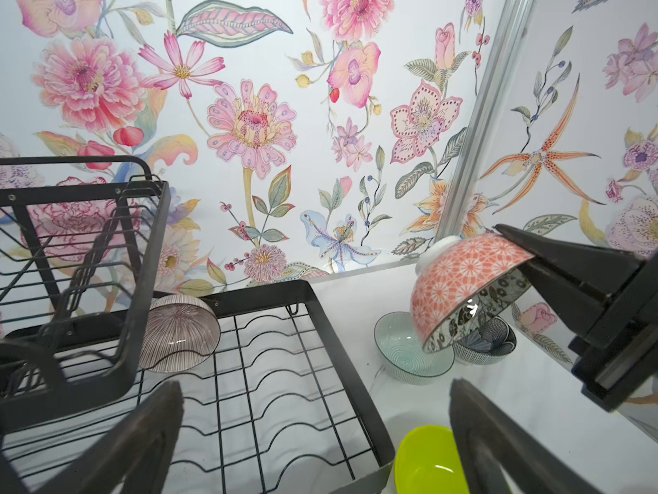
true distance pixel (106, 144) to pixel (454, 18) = 0.62 meters.
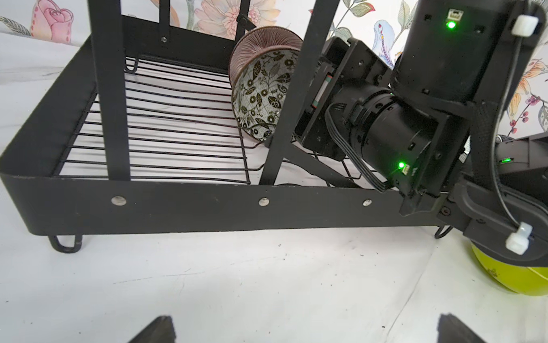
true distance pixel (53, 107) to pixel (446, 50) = 0.28 meters.
